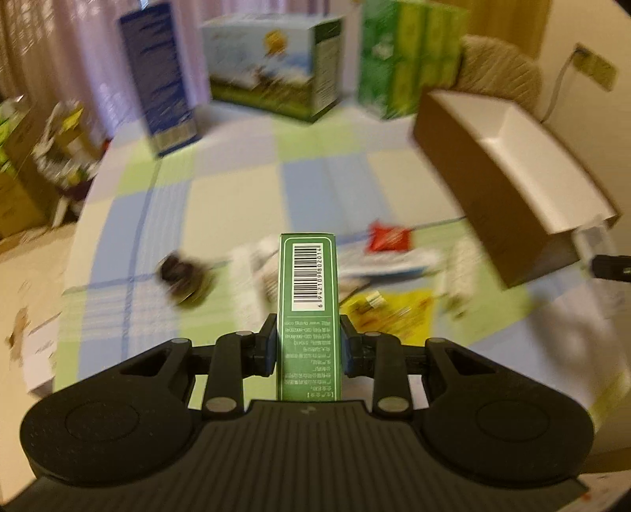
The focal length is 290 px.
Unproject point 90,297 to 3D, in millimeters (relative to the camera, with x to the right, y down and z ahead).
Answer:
(-297, 65, 319)

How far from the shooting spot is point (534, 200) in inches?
17.12

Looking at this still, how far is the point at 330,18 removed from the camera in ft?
1.384

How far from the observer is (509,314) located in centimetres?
30.8

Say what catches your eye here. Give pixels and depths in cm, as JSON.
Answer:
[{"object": "picture-printed box", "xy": [272, 63], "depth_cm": 46.1}, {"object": "checked tablecloth", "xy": [237, 189], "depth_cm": 43.2}, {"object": "slim green carton", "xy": [308, 284], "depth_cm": 14.2}, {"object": "blue carton", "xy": [162, 75], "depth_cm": 37.2}, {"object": "red packet", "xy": [389, 238], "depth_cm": 35.1}, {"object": "yellow packet", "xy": [394, 311], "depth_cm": 30.1}]

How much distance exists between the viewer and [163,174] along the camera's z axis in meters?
0.457

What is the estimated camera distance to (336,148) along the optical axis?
1.625ft

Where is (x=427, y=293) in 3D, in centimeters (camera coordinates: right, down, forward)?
(13.3, 4.9, 30.8)

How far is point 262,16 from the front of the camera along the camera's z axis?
439 millimetres

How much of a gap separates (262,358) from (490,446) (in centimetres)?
8.2

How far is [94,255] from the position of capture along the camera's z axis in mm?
358

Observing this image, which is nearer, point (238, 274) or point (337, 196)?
point (238, 274)

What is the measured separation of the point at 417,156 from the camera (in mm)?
489

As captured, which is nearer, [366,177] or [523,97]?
[366,177]

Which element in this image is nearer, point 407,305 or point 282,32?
point 407,305

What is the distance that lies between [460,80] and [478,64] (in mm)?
85

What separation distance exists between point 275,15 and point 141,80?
29.2 cm

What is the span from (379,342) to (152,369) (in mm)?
77
